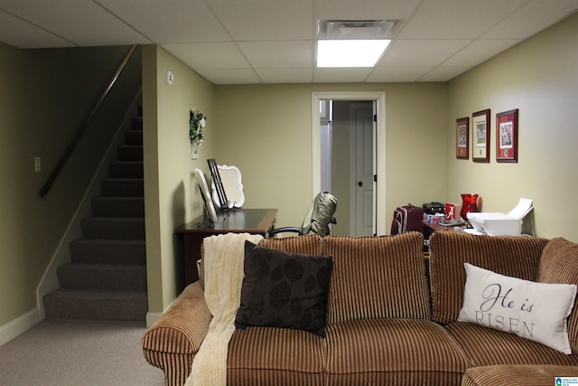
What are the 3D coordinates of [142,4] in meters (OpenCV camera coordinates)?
(-0.83, -1.07, 2.59)

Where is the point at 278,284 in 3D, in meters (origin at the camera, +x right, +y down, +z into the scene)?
(-0.05, 0.48, 2.39)

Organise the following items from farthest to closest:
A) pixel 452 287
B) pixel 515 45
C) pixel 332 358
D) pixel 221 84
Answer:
1. pixel 221 84
2. pixel 515 45
3. pixel 452 287
4. pixel 332 358

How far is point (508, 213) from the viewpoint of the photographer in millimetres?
3795

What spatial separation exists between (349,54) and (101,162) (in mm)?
2897

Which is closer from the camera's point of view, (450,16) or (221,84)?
(450,16)

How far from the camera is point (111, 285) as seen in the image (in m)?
4.02

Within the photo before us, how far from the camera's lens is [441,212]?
5.18 meters

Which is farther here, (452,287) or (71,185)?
(71,185)

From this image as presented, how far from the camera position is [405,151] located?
549cm

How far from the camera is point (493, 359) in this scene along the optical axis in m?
2.09

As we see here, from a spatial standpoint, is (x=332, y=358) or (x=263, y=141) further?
(x=263, y=141)

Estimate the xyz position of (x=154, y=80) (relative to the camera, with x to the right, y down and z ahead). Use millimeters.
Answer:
(-1035, -871, 3520)

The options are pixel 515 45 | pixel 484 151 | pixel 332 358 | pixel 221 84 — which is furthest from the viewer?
pixel 221 84

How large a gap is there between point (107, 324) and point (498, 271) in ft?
9.74

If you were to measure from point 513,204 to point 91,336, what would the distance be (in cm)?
352

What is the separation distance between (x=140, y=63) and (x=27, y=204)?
2.83 meters

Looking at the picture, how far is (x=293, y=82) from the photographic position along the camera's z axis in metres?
5.40

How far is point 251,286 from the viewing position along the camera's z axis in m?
2.43

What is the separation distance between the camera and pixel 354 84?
542cm

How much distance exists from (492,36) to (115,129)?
4070 millimetres

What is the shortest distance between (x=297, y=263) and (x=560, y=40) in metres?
2.32

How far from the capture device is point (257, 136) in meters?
5.54
